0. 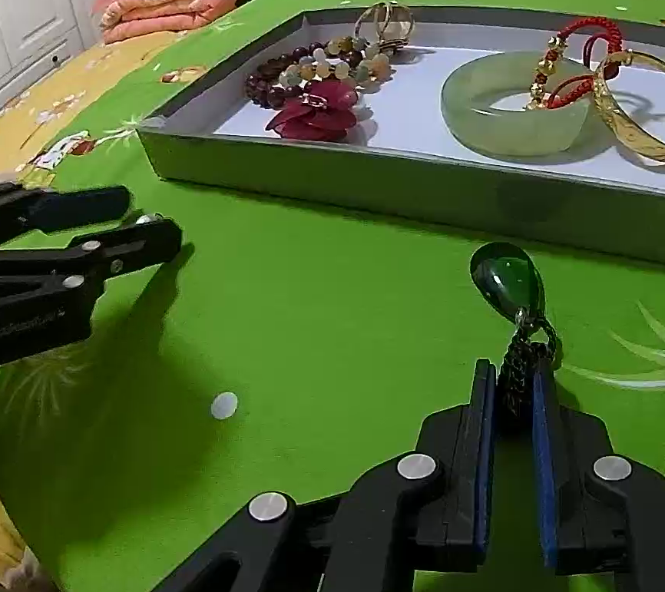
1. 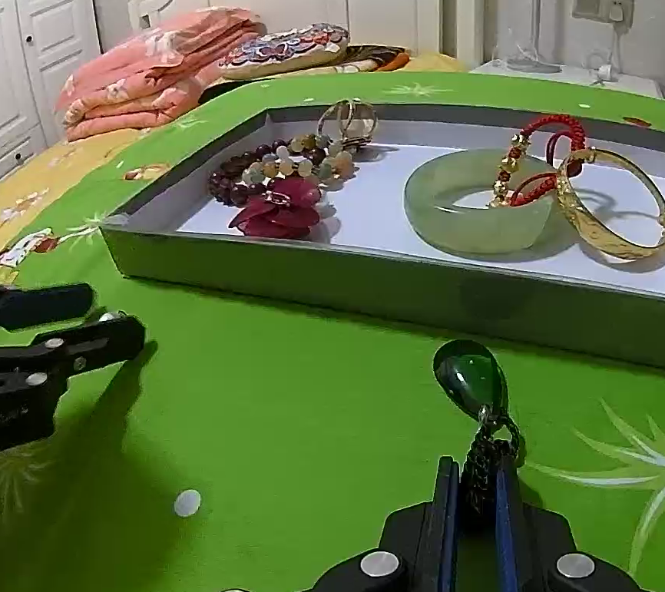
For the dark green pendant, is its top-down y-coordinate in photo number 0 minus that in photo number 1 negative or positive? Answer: Negative
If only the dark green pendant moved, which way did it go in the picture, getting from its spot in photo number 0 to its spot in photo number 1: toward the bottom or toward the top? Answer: Toward the bottom
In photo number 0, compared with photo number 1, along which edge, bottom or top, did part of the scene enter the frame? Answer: Bottom
